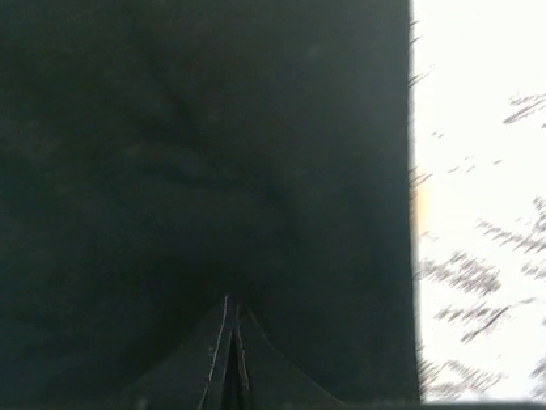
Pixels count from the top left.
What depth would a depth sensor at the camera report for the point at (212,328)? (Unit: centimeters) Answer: The camera is 12.3 centimeters from the point at (212,328).
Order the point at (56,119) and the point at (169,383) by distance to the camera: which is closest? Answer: I'd say the point at (169,383).
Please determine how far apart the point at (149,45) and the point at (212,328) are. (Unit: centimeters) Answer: I'd say 7.2 centimeters.
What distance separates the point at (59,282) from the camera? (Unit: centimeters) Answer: Approximately 14.7 centimeters.
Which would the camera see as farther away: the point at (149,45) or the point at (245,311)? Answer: It would be the point at (245,311).
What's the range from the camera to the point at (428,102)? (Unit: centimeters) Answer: Estimated at 14.2 centimeters.
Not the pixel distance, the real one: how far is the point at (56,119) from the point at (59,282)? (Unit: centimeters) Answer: About 4.8 centimeters apart.
